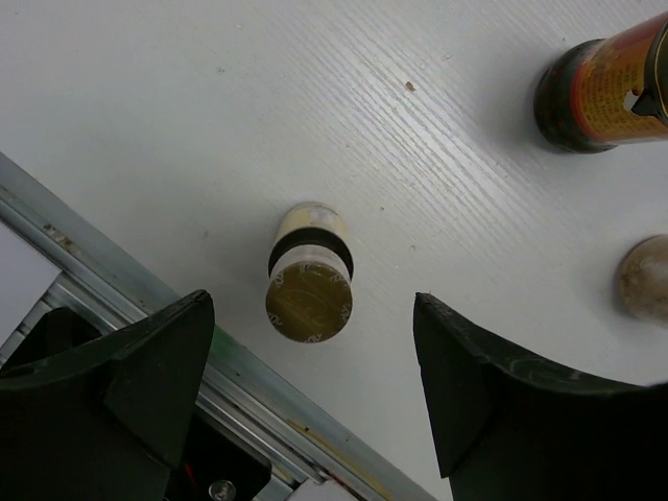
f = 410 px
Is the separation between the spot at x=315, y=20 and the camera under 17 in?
yes
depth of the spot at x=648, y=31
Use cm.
17.4 cm
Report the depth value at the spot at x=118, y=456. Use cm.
8.4 cm
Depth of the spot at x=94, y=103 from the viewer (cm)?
25.7 cm
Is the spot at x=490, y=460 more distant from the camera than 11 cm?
no
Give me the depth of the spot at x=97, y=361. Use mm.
82 mm
